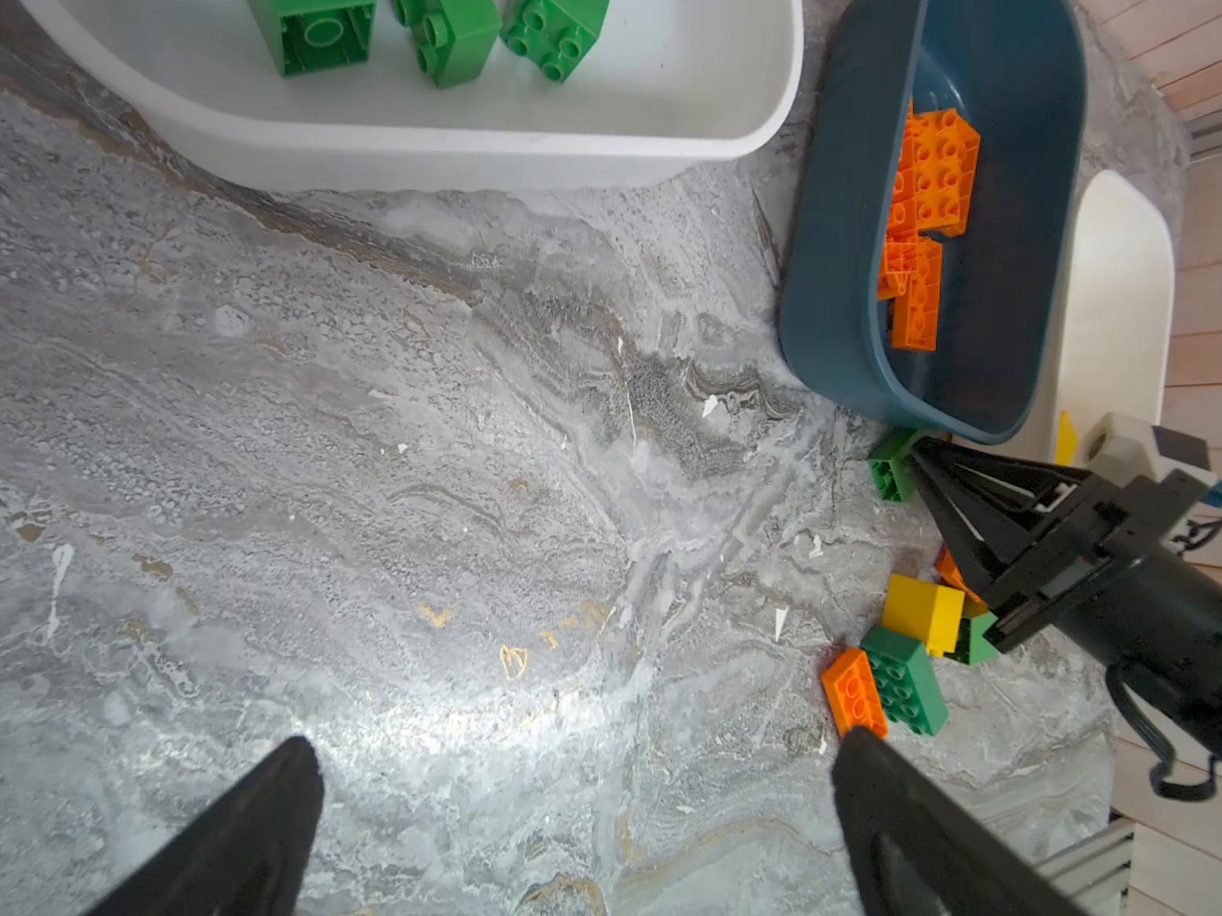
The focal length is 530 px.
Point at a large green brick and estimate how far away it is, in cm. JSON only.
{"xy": [316, 12], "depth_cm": 16.3}
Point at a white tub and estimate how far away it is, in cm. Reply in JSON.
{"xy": [681, 88], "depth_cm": 25.1}
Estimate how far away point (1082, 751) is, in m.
0.53
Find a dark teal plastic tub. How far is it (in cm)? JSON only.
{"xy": [974, 42], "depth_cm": 32.6}
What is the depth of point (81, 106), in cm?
16.3
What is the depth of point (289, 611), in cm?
19.7
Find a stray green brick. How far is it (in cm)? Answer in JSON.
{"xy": [556, 19], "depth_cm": 20.1}
